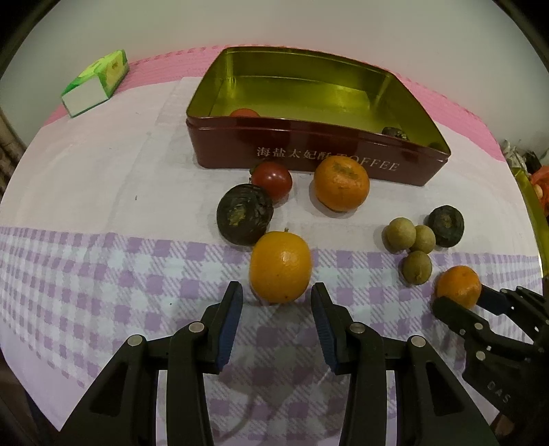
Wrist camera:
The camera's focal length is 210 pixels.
How far is point (260, 267) from me, looking through this camera, in centimeters? Just the number.
10.9
Along the viewing direction, how far away is point (181, 384), in centimeters? Just the number.
4.6
i need the depth for point (331, 360)
[centimeters] Just the number.
6.8
